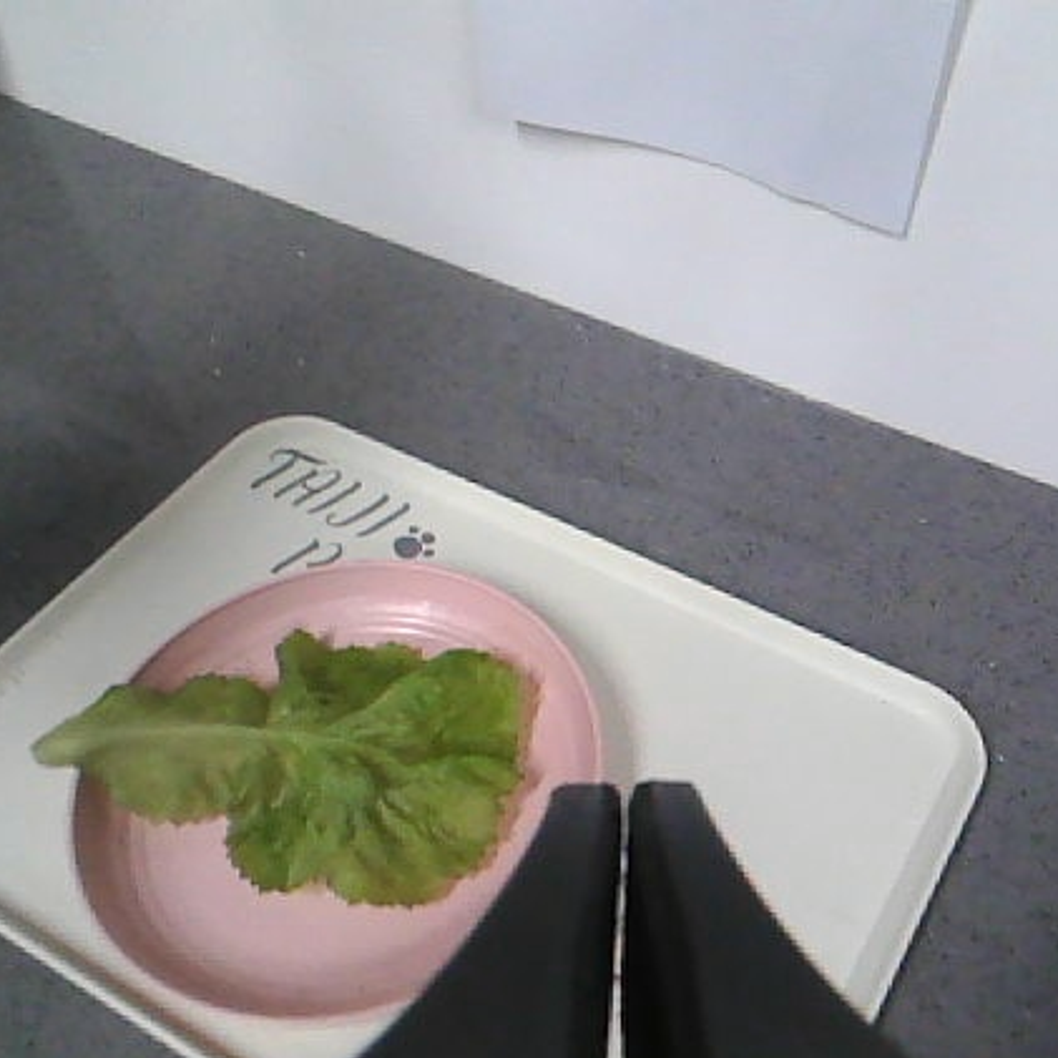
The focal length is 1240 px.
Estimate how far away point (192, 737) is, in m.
0.48
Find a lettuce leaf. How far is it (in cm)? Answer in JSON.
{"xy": [363, 777], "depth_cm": 47.4}
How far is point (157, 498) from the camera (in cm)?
61.0
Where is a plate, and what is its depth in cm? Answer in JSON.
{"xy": [229, 943], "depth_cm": 45.4}
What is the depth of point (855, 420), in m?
0.65
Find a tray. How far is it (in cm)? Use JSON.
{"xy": [843, 815], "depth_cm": 49.4}
